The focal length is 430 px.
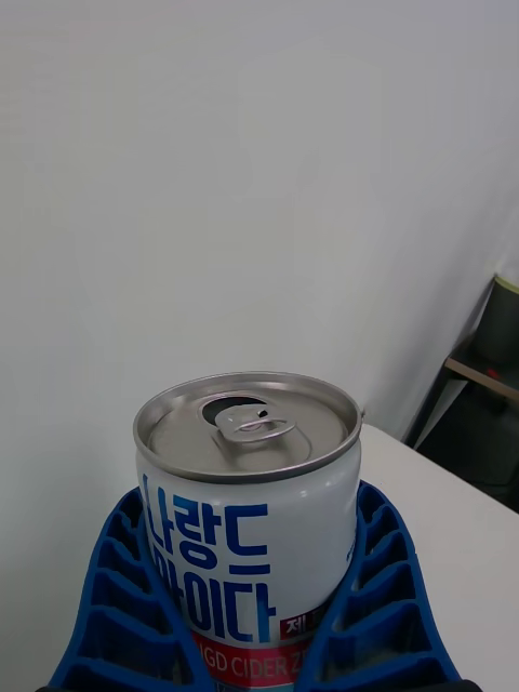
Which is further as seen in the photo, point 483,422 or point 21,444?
point 483,422

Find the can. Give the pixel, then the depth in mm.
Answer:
(251, 508), 80 mm

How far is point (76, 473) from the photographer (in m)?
0.27

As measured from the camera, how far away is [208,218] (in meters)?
0.26

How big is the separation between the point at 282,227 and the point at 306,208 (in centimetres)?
3.0

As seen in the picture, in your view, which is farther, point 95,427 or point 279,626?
point 95,427

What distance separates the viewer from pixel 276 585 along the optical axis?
0.09 metres

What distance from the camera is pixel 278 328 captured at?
0.38m

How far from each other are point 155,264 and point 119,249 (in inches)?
1.05

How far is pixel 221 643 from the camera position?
90 millimetres

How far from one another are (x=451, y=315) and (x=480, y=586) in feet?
2.05

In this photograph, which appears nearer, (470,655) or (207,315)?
(207,315)

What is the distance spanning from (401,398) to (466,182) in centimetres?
50.2

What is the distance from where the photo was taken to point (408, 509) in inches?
22.65

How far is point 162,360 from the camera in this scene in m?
0.28

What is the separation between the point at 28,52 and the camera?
0.15m

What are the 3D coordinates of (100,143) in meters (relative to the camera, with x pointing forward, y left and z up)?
(0.185, 0.069, 0.090)

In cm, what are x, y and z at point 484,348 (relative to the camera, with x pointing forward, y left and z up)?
(132.5, -71.2, -0.1)
